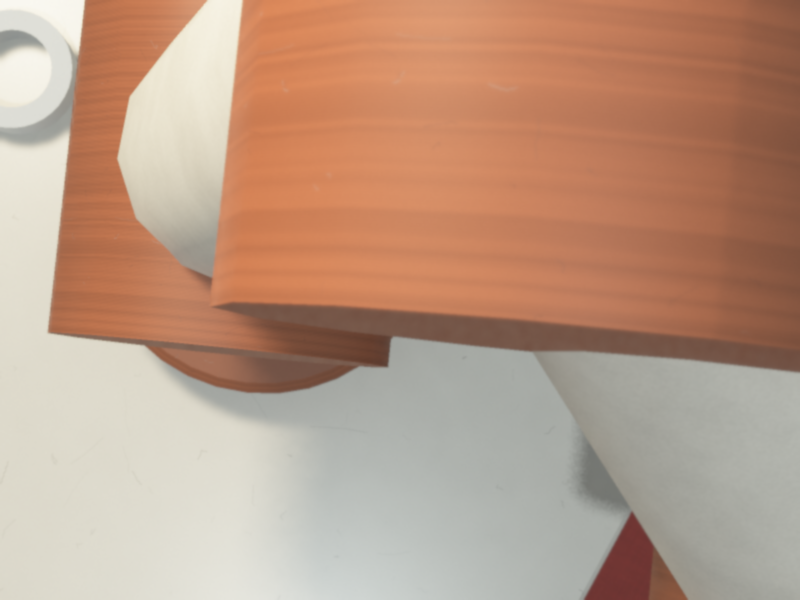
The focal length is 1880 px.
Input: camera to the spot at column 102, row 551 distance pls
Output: 0.775 m
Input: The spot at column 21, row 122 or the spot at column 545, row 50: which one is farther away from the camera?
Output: the spot at column 21, row 122
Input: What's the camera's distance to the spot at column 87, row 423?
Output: 0.778 m
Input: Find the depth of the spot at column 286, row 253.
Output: 0.245 m
